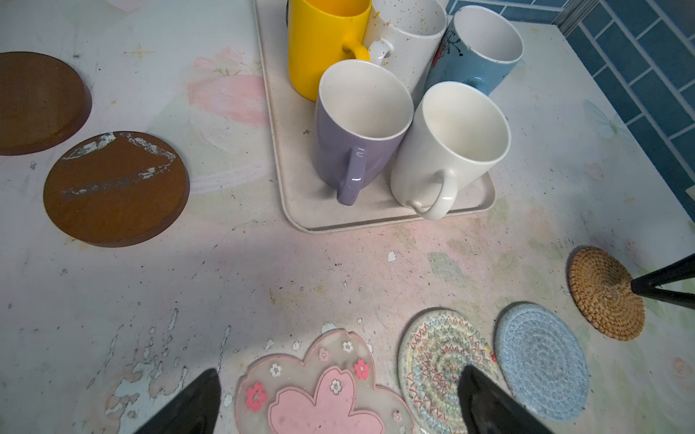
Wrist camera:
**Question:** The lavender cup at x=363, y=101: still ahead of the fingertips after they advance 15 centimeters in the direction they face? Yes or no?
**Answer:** yes

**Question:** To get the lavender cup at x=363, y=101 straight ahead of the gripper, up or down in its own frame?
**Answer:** up

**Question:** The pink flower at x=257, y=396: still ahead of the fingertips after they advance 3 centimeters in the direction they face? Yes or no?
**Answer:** yes

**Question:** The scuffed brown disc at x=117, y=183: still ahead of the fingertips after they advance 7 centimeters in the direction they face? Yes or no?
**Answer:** yes

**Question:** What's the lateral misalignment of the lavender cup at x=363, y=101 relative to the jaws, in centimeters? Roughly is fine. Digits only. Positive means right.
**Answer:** 3

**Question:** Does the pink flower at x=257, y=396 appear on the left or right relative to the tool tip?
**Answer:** left

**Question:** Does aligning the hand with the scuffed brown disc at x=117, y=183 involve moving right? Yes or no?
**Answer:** no

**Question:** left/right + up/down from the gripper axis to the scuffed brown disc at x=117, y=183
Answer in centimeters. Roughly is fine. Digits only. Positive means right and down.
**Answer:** [-20, -3]

